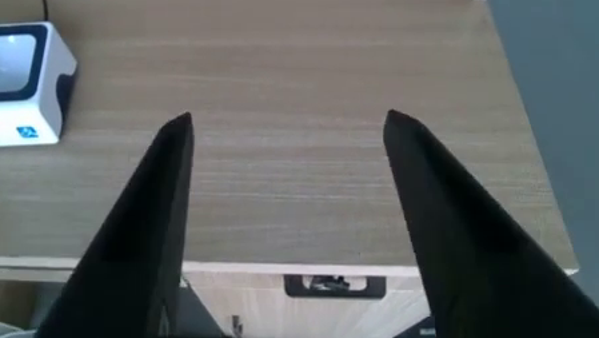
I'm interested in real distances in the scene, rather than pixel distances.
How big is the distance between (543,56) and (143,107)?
4.940 ft

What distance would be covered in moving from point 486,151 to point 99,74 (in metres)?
0.413

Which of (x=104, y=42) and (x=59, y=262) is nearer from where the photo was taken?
(x=59, y=262)

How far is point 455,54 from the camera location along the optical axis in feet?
1.648

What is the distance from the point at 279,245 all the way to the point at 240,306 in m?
0.260

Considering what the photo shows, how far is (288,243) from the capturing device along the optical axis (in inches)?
15.04

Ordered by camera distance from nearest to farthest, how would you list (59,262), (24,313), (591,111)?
(59,262) < (24,313) < (591,111)

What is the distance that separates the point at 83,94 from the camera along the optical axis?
444 millimetres

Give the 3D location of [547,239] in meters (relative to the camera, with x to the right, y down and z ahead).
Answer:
(0.216, 0.061, 0.407)

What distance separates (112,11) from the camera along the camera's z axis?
0.510m

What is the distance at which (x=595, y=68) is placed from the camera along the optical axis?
152.1 cm

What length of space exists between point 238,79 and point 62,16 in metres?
0.249

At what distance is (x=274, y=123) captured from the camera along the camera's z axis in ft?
1.444

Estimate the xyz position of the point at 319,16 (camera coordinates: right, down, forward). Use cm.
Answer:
(2.3, -18.3, 51.9)

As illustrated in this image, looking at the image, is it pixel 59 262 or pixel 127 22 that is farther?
pixel 127 22

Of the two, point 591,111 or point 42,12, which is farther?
point 591,111

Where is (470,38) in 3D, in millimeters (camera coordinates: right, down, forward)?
(195, -151, 516)

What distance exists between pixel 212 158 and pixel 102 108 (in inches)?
5.32

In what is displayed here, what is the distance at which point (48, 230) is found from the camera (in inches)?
14.46

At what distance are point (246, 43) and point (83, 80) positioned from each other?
7.37 inches

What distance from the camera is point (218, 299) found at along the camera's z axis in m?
0.561

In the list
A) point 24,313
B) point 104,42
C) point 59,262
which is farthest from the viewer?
point 24,313

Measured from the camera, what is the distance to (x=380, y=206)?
408mm
